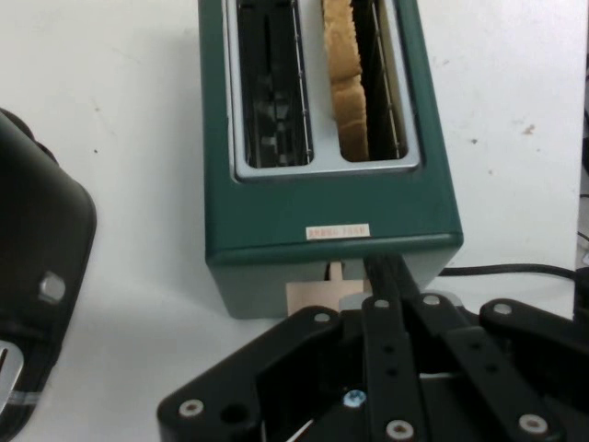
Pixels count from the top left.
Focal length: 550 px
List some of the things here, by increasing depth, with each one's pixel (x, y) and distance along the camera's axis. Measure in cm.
green toaster: [283, 203], 26.8 cm
bread slice: [349, 103], 27.7 cm

